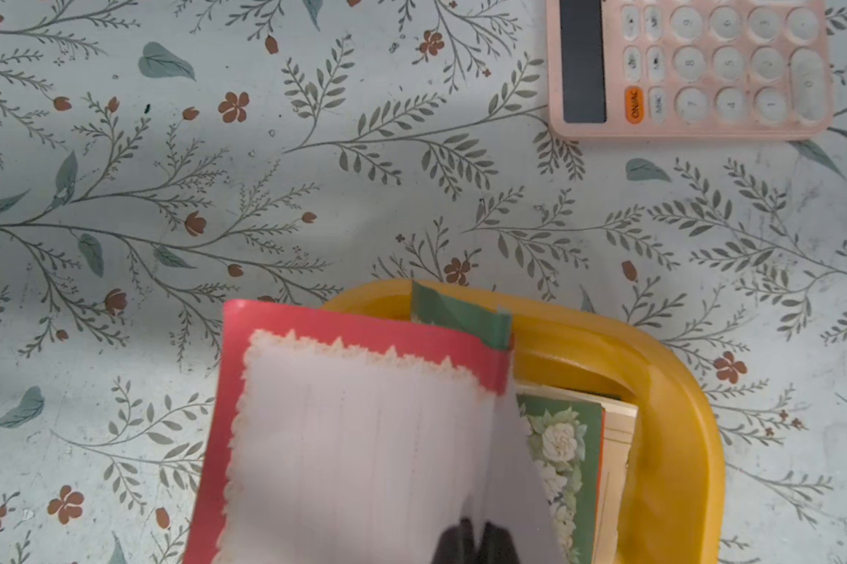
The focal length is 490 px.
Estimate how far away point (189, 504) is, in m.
0.235
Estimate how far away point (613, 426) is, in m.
0.221
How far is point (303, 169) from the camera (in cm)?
25.5
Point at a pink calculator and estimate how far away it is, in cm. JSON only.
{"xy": [685, 44], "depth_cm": 24.4}
